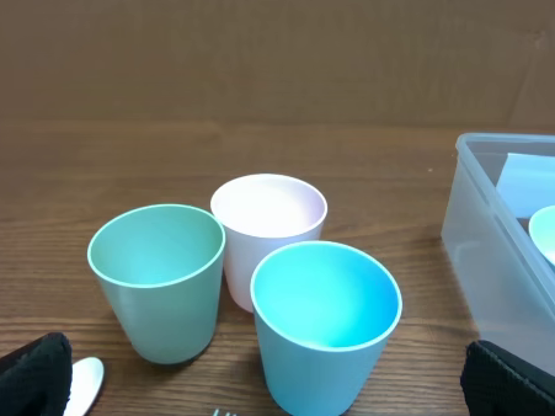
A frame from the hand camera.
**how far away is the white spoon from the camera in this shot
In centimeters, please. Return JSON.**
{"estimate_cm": 24.9}

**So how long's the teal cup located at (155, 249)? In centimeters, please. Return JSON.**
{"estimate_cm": 9.9}

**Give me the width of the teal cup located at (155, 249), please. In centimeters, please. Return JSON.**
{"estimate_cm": 6.8}

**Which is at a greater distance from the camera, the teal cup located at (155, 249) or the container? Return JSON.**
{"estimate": "container"}

